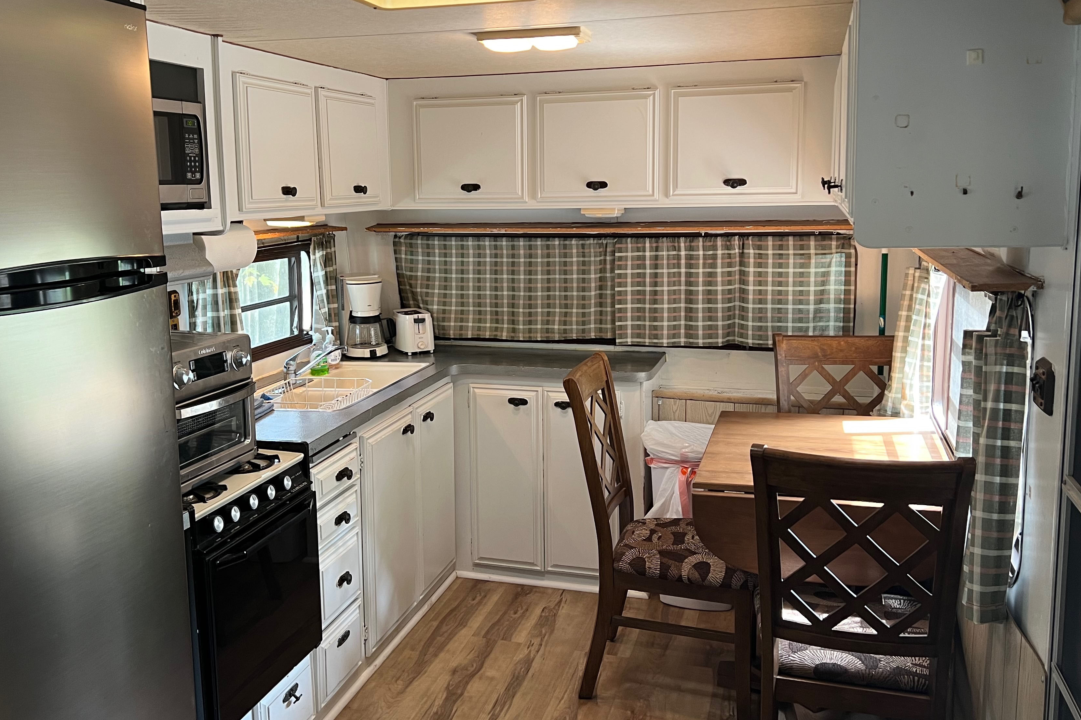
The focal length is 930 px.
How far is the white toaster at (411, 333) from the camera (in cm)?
423.4
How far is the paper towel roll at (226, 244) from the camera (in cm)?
284.0
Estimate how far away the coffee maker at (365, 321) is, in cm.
421.9
